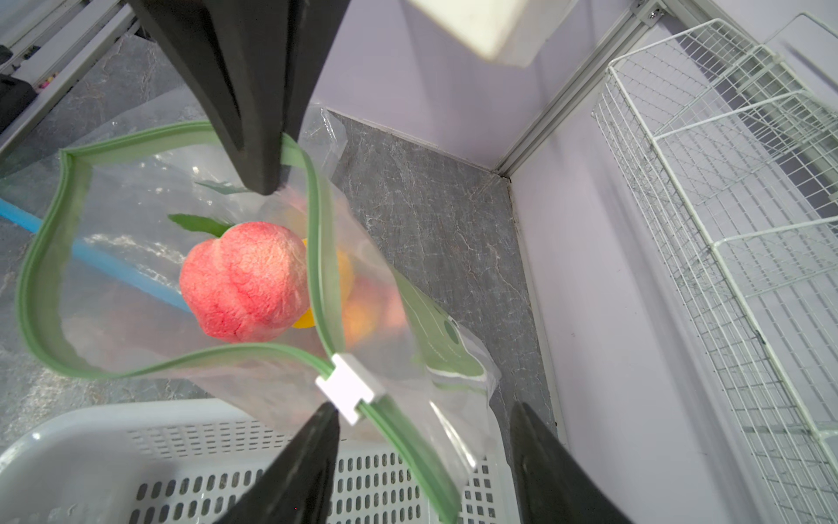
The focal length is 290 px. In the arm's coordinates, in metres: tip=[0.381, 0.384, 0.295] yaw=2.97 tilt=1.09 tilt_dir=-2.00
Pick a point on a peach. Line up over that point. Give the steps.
Peach: at (242, 271)
Where the gripper would land: (304, 444)
Offset right in the picture ≈ -0.065 m
Offset up in the picture ≈ 0.042 m
Picture right, in the arm's axes = (cos(yaw), sin(yaw)) = (cos(2.97), sin(2.97)) = (-0.985, 0.171)
Picture up, in the arm's axes = (-sin(yaw), cos(yaw)) = (-0.171, -0.985)
Move = offset right × picture right + offset up × picture up = -0.065 × (-0.985, 0.171) + 0.042 × (-0.171, -0.985) = (0.057, -0.052) m
New position = tip + move = (0.381, 0.384) + (0.057, -0.052) = (0.438, 0.332) m
Distance to move = √(0.057² + (-0.052)²) = 0.077 m
Lined up already (within 0.02 m)? 0.077 ≥ 0.02, so no
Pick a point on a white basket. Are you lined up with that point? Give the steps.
White basket: at (144, 463)
Where the gripper would land: (304, 444)
Offset right in the picture ≈ -0.124 m
Offset up in the picture ≈ -0.016 m
Picture right, in the arm's axes = (cos(yaw), sin(yaw)) = (cos(2.97), sin(2.97)) = (-0.985, 0.171)
Picture up, in the arm's axes = (-sin(yaw), cos(yaw)) = (-0.171, -0.985)
Move = offset right × picture right + offset up × picture up = -0.124 × (-0.985, 0.171) + (-0.016) × (-0.171, -0.985) = (0.125, -0.005) m
New position = tip + move = (0.381, 0.384) + (0.125, -0.005) = (0.506, 0.379) m
Distance to move = √(0.125² + (-0.005)²) = 0.125 m
Lined up (within 0.02 m)? 0.125 ≥ 0.02, so no
